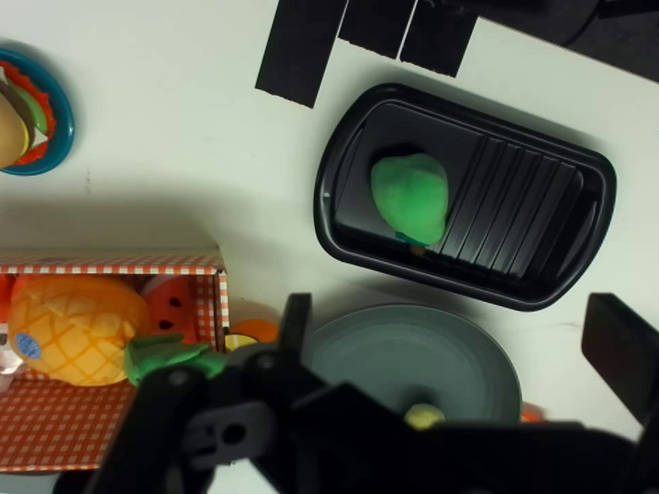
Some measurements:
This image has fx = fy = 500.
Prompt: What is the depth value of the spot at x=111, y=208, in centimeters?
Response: 44.7 cm.

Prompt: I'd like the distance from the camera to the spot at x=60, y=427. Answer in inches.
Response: 17.4 in.

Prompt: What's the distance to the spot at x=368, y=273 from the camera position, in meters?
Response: 0.475 m.

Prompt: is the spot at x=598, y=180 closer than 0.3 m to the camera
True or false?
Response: False.

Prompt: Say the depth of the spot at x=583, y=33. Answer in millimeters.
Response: 404 mm.

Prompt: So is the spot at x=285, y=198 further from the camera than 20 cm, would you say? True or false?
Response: True.

